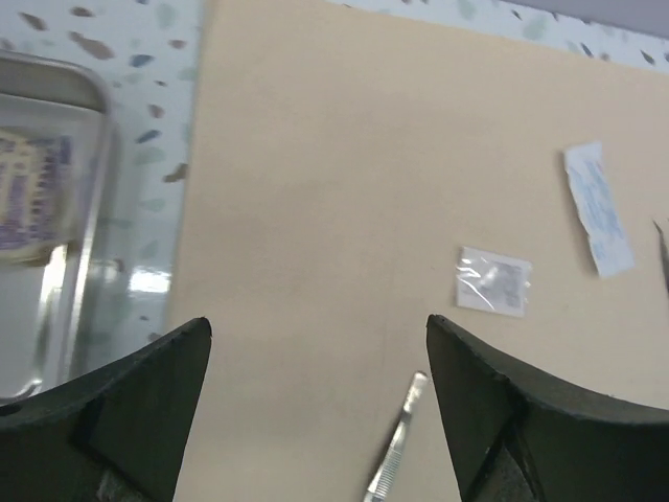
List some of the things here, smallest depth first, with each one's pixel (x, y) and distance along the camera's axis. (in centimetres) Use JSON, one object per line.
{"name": "metal tray", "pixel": [41, 304], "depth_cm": 25.9}
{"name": "silver scalpel handle", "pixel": [389, 465], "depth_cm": 29.1}
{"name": "brown paper sheet", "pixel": [344, 159], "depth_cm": 31.3}
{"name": "small clear plastic packet", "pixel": [487, 281], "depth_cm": 32.7}
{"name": "white paper packet", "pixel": [612, 253], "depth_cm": 34.9}

